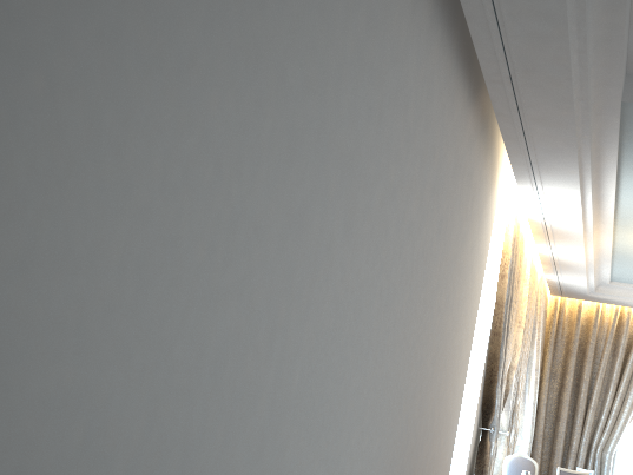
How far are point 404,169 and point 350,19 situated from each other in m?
1.78

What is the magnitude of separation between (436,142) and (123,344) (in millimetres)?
4762

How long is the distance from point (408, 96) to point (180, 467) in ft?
11.3

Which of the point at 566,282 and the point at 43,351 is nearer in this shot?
the point at 43,351

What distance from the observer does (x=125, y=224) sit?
3288mm

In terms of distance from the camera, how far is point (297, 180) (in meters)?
4.82

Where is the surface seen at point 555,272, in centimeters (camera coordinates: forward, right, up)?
(1625, 376, -55)

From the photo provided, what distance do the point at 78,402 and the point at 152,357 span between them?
48 cm

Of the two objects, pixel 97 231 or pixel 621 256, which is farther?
pixel 621 256

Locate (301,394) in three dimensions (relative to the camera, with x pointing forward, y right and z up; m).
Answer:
(5.33, -0.08, -0.80)

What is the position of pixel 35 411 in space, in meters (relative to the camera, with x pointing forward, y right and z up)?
(2.92, -0.78, -0.48)

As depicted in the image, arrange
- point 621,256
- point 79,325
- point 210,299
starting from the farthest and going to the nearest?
point 621,256 > point 210,299 > point 79,325

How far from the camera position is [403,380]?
7.86 m

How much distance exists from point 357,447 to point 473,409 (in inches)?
237

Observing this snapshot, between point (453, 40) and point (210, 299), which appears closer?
point (210, 299)

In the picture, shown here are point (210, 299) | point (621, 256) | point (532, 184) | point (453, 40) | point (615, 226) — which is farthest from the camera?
point (621, 256)

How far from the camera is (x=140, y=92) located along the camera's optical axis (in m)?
3.28

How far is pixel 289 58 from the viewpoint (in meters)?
4.50

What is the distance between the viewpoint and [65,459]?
10.2ft

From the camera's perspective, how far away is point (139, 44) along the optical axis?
3231mm

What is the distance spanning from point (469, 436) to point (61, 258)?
1006 cm

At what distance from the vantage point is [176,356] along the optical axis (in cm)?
378

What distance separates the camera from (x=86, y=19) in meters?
2.93
